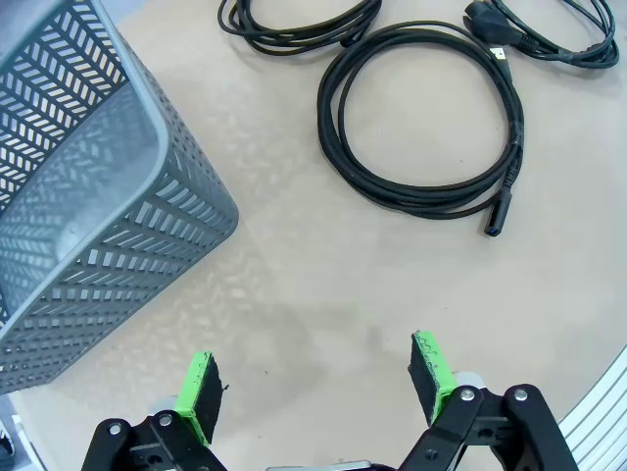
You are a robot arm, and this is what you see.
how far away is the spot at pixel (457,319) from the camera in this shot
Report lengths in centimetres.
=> 23.1
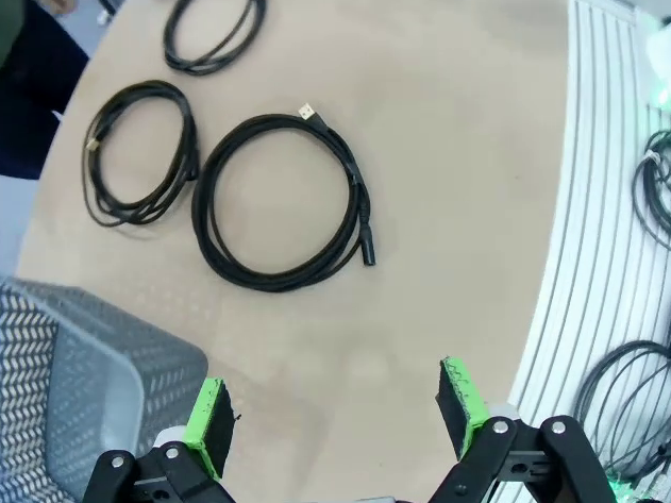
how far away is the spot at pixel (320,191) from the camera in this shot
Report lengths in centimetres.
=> 35.3
